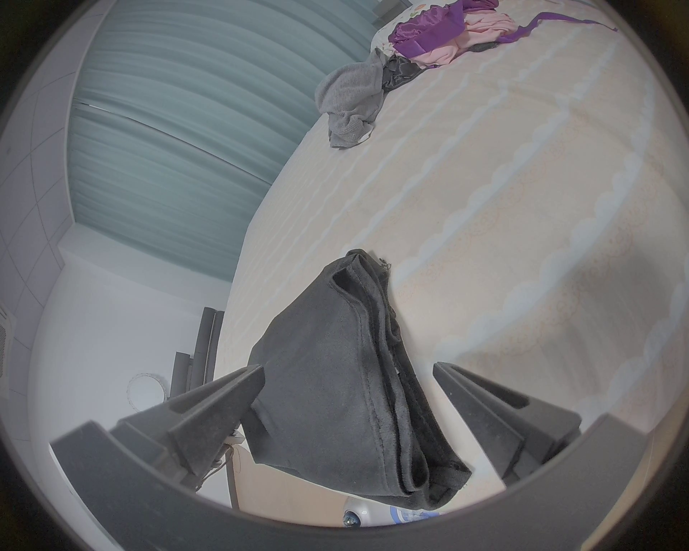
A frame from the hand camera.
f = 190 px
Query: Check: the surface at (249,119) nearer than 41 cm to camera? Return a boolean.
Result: False
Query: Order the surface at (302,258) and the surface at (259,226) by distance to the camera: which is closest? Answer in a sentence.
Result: It looks like the surface at (302,258) is nearer.
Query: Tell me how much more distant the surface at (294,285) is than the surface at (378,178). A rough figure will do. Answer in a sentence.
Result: My estimate is 9 cm.
